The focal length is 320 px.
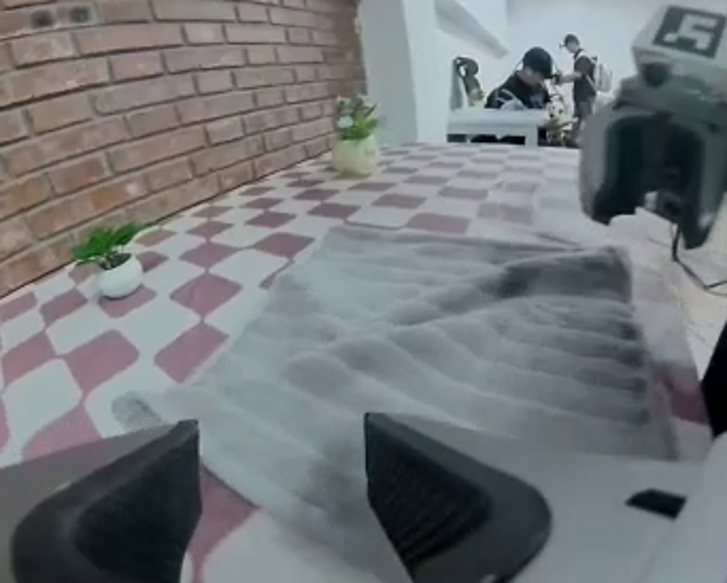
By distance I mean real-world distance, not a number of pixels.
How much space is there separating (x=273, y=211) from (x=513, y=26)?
6.416 m

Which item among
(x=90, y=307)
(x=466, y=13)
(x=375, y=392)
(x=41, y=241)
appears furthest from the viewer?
(x=466, y=13)

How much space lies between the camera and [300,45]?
0.816 metres

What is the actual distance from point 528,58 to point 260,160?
225.8cm

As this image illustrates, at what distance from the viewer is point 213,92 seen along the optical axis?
60.7cm

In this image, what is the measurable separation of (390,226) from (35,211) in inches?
23.36

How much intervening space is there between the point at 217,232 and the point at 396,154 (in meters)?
0.609

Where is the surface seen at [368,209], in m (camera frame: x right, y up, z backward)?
(0.011, 0.134, -0.524)

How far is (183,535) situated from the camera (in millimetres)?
73

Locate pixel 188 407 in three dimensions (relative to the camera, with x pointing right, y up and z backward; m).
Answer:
(-0.119, -0.086, -0.199)

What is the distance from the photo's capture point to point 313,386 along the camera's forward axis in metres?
0.216

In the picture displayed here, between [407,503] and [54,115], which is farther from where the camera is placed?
[54,115]

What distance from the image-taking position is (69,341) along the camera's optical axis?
25.6cm

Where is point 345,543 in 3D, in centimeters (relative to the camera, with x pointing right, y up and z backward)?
(-0.3, -12.5, -14.1)

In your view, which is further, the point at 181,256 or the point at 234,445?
the point at 181,256

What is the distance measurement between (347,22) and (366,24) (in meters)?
0.100

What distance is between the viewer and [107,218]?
1.548 feet

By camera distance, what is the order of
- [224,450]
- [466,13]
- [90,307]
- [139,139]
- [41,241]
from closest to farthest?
[224,450] → [90,307] → [41,241] → [139,139] → [466,13]

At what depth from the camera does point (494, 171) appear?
67.0 centimetres

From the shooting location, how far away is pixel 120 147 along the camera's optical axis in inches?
17.98

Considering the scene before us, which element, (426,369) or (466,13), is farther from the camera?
(466,13)

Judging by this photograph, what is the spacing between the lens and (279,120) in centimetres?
82.0

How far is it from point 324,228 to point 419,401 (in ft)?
1.038
